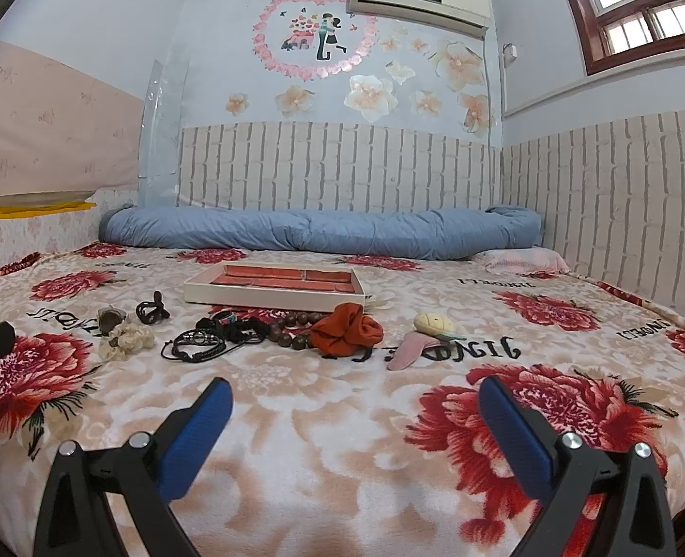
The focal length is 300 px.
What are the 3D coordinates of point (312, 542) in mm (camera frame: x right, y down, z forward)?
(-18, 142, 113)

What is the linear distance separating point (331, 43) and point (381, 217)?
3.617ft

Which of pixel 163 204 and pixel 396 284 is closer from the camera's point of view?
pixel 396 284

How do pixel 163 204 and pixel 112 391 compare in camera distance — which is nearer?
pixel 112 391

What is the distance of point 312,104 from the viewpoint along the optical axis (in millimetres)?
1389

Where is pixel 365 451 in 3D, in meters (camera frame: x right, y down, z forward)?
(0.016, 0.125, 0.190)

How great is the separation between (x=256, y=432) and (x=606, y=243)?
1179 mm

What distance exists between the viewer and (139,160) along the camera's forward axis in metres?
1.299

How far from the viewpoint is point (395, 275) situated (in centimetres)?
74.9

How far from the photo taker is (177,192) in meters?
1.449

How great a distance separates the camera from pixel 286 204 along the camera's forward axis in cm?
150.7

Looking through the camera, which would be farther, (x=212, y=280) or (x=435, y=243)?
(x=435, y=243)

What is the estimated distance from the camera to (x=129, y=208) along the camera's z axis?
1.152m

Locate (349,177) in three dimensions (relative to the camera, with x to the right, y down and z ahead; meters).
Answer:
(0.032, -0.524, 1.491)

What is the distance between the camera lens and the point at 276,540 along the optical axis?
11.1cm

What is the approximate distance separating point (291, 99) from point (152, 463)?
1.675 metres

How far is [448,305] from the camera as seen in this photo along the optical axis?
1.864 feet

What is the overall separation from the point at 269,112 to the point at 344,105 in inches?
15.72

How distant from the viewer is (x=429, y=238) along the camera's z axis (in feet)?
3.651

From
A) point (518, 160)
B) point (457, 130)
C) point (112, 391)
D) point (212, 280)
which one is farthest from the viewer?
point (457, 130)

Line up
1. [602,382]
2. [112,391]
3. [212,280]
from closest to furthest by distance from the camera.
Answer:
[112,391] → [602,382] → [212,280]

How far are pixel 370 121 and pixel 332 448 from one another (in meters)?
1.567

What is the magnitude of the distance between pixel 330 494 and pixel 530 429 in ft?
0.446
